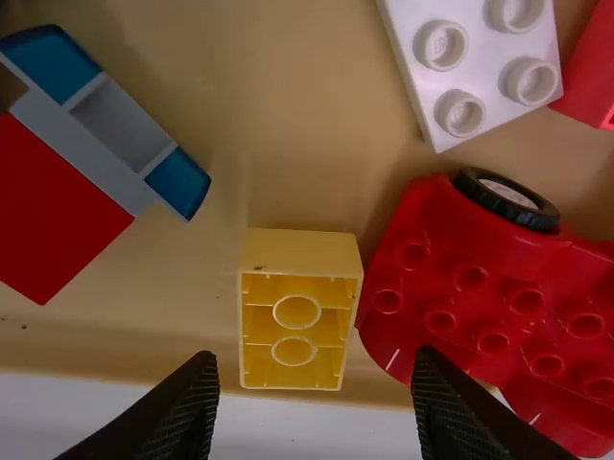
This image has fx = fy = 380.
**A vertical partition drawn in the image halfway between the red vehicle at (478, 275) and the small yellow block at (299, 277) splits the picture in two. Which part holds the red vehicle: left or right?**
right

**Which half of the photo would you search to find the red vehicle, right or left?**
right

